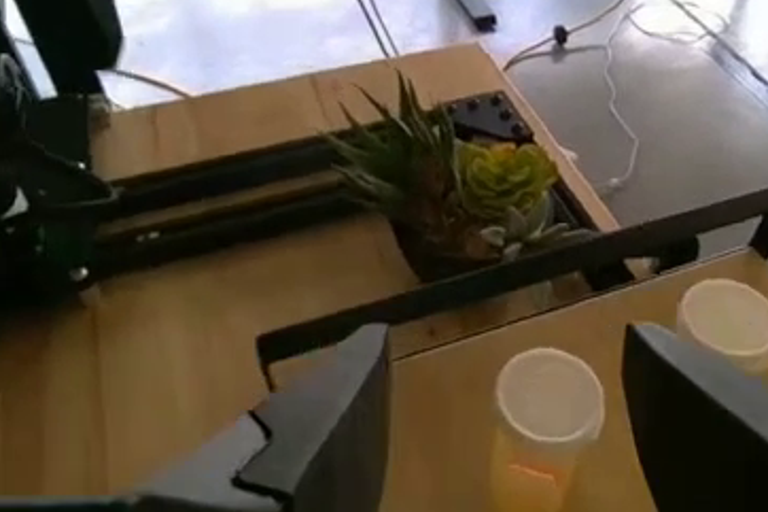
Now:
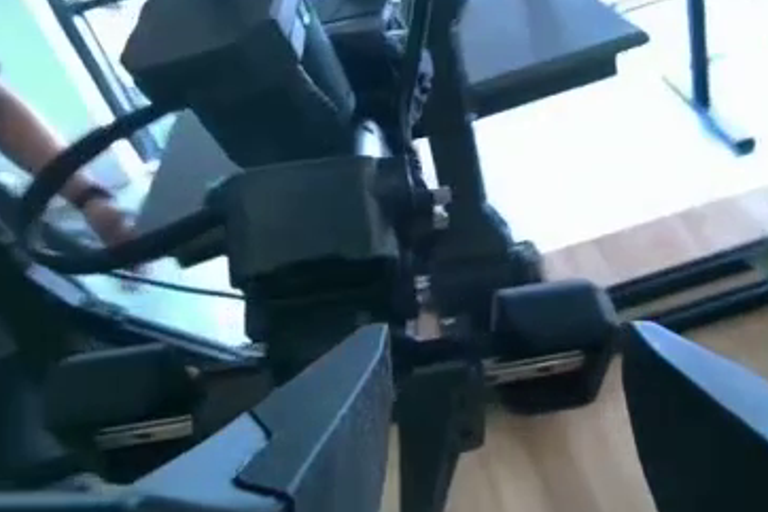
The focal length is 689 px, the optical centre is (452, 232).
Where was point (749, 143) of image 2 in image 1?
[490, 20]
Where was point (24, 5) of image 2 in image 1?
out of view
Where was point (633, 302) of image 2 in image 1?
[203, 196]
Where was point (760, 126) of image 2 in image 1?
[502, 4]
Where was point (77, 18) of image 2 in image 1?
out of view
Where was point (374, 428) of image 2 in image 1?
on the gripper
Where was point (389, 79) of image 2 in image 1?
moved
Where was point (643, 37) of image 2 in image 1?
out of view
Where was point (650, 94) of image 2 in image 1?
out of view
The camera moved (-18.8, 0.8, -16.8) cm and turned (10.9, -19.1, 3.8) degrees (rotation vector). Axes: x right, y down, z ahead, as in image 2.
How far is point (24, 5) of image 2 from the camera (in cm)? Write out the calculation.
Match in image 1: out of view, so can't triangulate
Estimated depth ≈ 298.6 cm
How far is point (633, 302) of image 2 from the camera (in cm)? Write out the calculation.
Match in image 1: (203, 196)
Lens distortion: small
Without the rotation = (203, 196) rotated by (-10.9, 19.1, -3.8) degrees = (445, 335)
Disparity in x = 445 - 633 = -188 px
Pixels from centre = 445 - 452 = -7 px
Depth = (focal length * move right - pixels from centre * move ahead) / disparity = (689 * (-18.8) - (-7) * (-16.8)) / (-188) = (-12953.2 - 117.6) / (-188) = -13070.8 / (-188) = 69.5 cm
